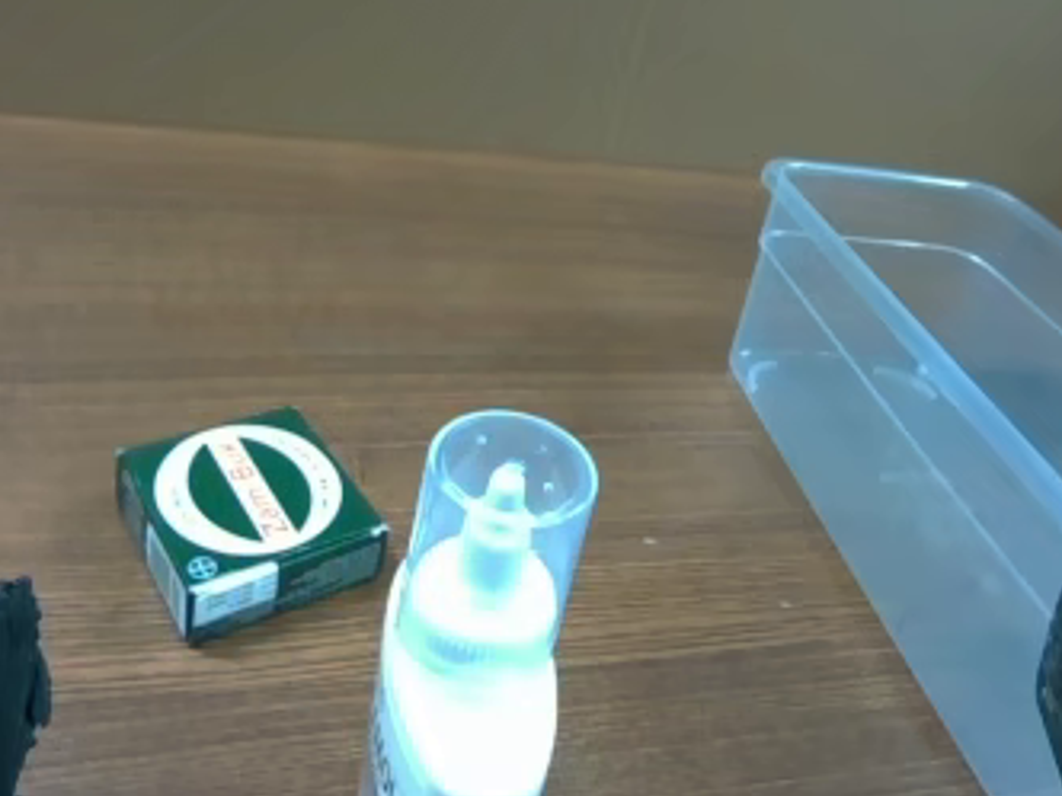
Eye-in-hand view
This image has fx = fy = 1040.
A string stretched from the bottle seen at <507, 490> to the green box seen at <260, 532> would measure 6.2 inches.
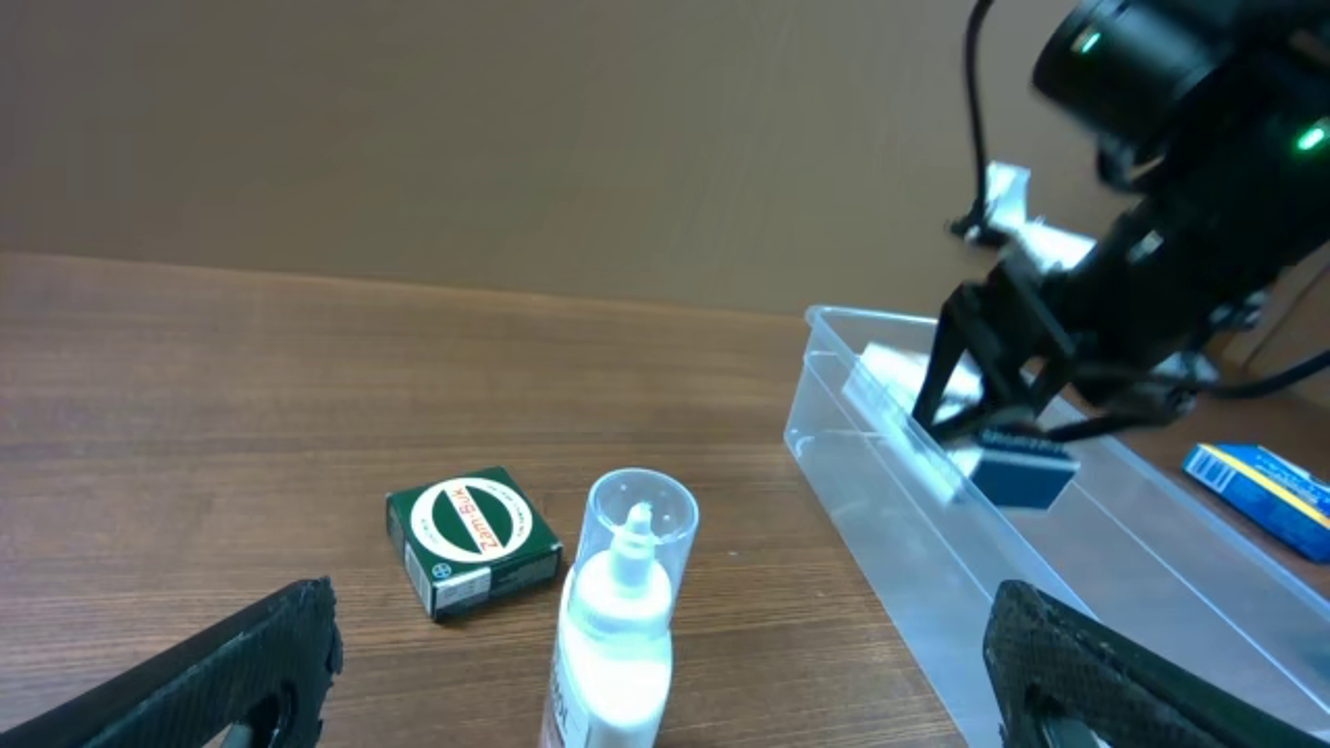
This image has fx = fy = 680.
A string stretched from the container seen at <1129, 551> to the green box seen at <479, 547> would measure 13.4 inches.
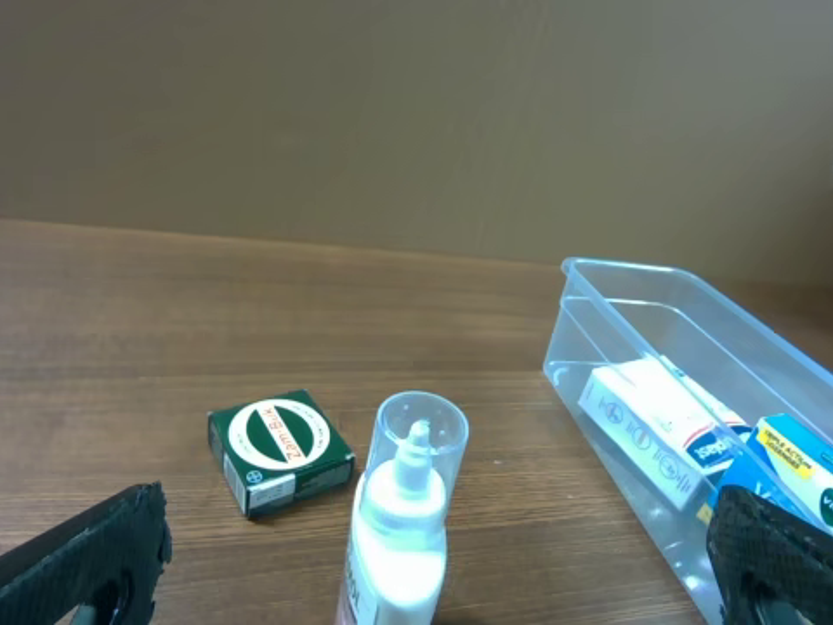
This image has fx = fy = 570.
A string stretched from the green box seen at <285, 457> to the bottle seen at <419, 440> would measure 6.2 inches.
